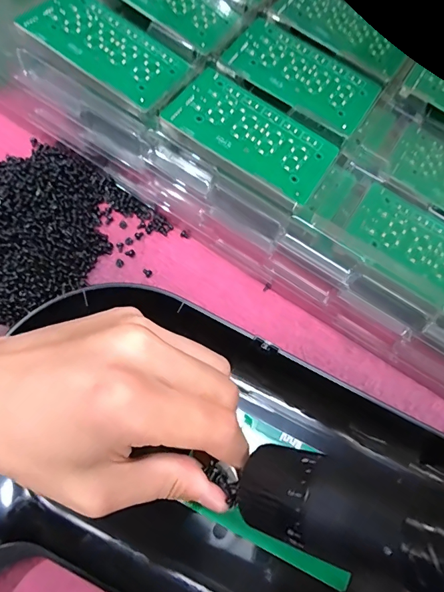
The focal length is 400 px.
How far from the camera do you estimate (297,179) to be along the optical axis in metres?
0.254

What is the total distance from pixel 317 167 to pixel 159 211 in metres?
0.115

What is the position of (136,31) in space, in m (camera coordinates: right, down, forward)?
(-0.059, -0.185, 0.282)

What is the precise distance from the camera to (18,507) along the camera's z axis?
0.711 ft

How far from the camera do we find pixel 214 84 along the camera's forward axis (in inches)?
10.62

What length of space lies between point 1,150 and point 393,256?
0.282 m

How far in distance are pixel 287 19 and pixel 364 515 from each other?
33.1 cm

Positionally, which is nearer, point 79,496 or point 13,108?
point 79,496

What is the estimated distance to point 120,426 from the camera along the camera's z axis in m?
0.139

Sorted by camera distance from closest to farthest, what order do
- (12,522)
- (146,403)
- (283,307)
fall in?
(146,403) < (12,522) < (283,307)

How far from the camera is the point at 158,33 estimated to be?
283mm

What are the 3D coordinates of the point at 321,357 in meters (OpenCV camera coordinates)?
(0.066, 0.041, 0.270)

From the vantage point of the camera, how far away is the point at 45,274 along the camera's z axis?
25.8 centimetres

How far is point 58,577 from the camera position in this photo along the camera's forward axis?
0.215m

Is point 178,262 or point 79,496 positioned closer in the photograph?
point 79,496

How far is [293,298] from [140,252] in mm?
111

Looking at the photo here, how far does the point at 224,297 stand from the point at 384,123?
0.174 m

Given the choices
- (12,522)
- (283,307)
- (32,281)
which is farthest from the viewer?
(283,307)

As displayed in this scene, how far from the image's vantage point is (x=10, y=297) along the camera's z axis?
25.2 centimetres

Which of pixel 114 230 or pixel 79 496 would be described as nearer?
pixel 79 496

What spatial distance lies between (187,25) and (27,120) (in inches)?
5.36

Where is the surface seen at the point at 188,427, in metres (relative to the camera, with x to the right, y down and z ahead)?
(-0.012, 0.048, 0.147)

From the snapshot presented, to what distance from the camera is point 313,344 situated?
0.273 m
